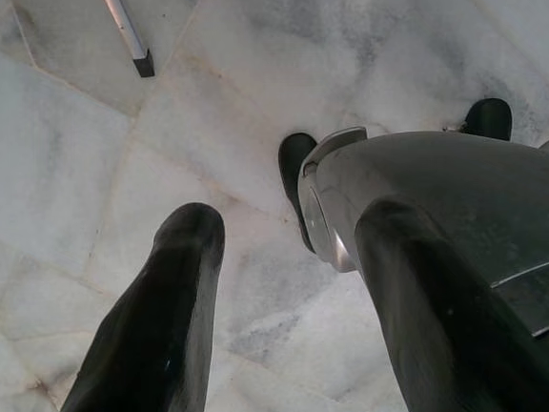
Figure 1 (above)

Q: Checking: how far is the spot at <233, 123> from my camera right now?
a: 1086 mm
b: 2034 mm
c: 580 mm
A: c
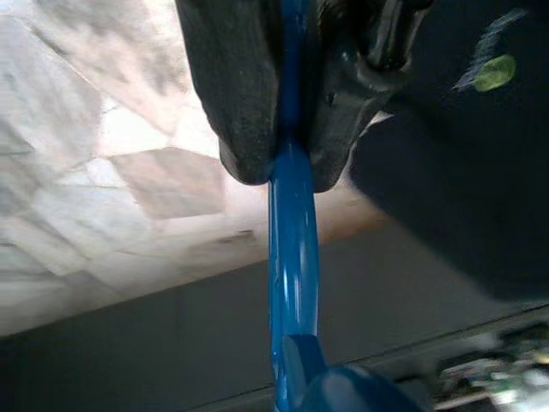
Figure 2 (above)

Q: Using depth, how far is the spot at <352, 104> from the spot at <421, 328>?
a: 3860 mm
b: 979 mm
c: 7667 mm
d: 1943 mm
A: b
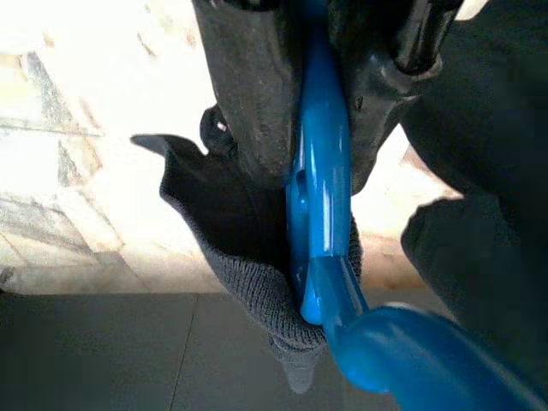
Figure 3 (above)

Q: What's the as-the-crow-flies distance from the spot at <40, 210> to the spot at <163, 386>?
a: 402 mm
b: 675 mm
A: b
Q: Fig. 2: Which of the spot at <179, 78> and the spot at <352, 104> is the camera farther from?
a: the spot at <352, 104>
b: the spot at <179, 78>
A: b
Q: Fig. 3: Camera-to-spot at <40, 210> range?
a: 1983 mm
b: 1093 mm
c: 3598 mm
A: b
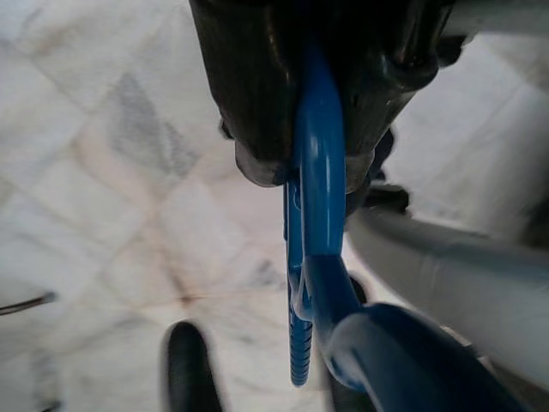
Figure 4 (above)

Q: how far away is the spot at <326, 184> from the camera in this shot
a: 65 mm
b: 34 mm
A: a
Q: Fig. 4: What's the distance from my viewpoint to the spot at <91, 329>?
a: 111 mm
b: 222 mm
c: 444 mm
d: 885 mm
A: d
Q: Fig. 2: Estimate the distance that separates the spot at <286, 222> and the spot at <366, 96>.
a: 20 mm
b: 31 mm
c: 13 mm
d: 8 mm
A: b
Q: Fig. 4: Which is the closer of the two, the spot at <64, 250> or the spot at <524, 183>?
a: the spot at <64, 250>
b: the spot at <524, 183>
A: a
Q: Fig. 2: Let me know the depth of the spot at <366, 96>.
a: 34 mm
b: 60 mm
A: b
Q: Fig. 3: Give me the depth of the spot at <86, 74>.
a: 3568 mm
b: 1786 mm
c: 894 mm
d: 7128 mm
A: c
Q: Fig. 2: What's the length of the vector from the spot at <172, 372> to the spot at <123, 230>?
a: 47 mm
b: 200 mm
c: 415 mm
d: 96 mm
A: c
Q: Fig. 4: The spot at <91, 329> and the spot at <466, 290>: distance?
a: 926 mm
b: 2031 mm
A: a
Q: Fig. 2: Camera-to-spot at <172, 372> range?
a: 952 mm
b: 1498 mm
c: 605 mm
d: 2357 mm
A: a
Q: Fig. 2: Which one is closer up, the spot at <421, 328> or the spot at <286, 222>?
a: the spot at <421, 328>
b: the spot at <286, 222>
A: b
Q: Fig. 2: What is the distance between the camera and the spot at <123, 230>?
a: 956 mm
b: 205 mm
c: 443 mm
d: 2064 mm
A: a
